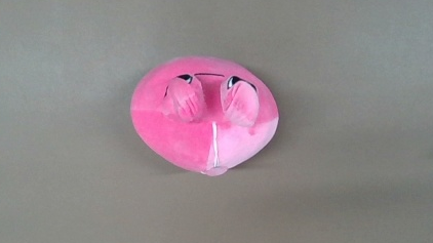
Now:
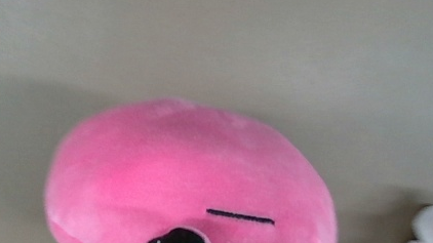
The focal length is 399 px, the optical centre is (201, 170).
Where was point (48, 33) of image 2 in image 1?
[197, 26]
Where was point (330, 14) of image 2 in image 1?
out of view
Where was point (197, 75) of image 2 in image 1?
[308, 27]
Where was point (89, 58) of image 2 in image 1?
[228, 36]
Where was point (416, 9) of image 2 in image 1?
out of view
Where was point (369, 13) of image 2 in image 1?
out of view
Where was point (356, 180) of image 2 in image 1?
out of view
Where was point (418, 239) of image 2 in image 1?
out of view
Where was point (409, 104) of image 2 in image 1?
out of view
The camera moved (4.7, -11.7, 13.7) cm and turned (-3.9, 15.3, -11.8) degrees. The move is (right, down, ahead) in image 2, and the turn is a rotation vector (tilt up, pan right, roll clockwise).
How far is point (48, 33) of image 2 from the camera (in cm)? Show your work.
Same point in image 1: (197, 26)
Lens distortion: small
Without the rotation = (197, 26) rotated by (3.9, -15.3, 11.8) degrees = (122, -19)
Shift in x = 122 - 48 = 74 px
Pixels from centre = 122 - 201 = -79 px
Depth = (focal length * move right - pixels from centre * move ahead) / shift = (399 * 4.7 - (-79) * 13.7) / 74 = (1875.3 - (-1082.3)) / 74 = 2957.6 / 74 = 40.0 cm
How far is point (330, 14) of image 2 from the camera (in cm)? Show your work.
Same point in image 1: out of view, so can't triangulate
Depth: about 44.8 cm
